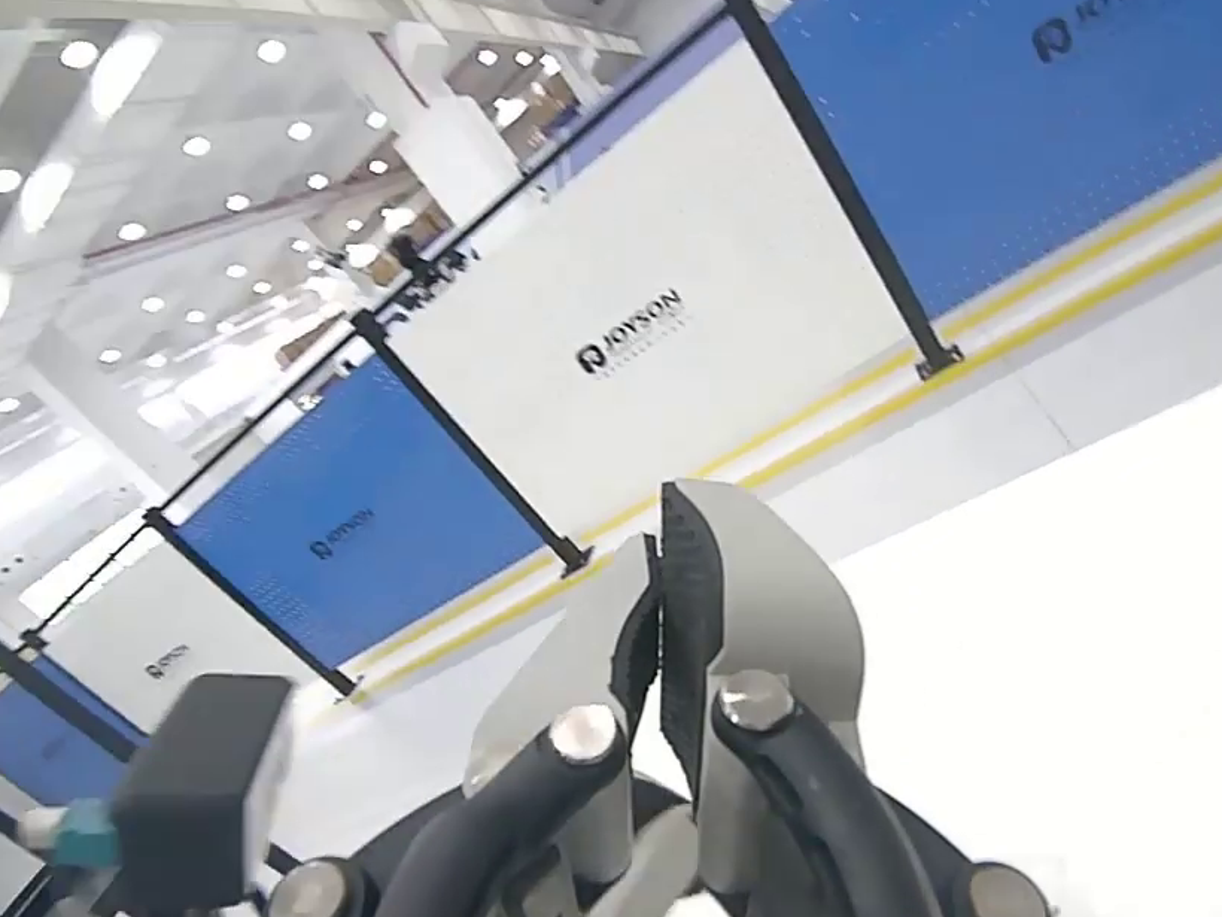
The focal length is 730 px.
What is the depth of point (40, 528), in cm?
454.6
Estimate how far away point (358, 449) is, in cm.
222.7
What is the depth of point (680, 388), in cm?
206.3
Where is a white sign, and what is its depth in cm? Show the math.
Position in the image: (692, 294)
Endpoints: (493, 460), (826, 187)
Apparent span = sqrt((826 - 493)**2 + (460 - 187)**2) = 431 px
Physical span ~ 122.0 cm
Distance = focal length * physical span / apparent span = 730 * 122.0 / 431 = 206.6 cm
